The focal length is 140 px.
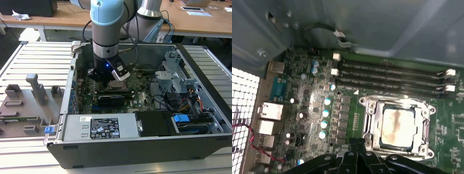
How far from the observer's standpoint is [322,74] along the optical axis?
0.633 feet

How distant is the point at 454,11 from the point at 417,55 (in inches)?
3.19

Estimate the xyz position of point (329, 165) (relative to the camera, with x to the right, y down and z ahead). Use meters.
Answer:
(-0.013, 0.054, 0.100)

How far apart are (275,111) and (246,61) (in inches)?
2.33

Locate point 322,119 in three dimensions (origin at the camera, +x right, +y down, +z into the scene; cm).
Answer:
(-3.2, 3.9, 18.5)

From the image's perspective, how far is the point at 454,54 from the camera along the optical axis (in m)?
0.17

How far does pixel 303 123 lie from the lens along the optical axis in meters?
0.18

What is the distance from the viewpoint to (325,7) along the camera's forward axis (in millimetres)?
121

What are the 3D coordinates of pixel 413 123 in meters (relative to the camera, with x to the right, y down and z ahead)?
(0.084, 0.044, 0.180)

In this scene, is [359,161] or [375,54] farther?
[375,54]

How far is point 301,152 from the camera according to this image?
0.18 meters

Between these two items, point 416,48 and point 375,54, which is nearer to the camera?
point 416,48

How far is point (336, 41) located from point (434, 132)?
0.17m

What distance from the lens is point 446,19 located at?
11.2 centimetres

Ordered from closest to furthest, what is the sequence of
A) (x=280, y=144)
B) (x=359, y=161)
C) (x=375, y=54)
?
(x=359, y=161) < (x=280, y=144) < (x=375, y=54)

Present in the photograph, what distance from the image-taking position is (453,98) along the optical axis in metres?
0.20

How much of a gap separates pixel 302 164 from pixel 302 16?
12.6 centimetres

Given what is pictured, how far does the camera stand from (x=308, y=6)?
12.2 centimetres

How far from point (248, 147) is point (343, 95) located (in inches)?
4.65

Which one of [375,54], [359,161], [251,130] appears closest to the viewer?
[359,161]

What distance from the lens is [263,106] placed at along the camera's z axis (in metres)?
0.16

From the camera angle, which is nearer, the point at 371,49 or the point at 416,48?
the point at 416,48

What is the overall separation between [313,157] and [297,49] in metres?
0.14
